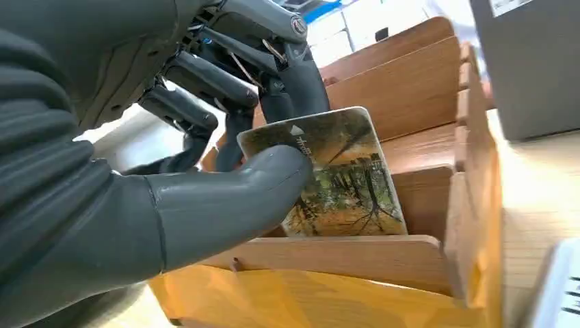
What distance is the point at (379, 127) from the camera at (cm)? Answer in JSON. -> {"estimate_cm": 20.4}
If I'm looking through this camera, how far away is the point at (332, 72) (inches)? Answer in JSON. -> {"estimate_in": 9.0}
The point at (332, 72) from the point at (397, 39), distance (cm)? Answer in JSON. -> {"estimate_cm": 5.1}
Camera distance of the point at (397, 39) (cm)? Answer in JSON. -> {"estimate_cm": 19.7}
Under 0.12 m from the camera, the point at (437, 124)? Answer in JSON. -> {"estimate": false}
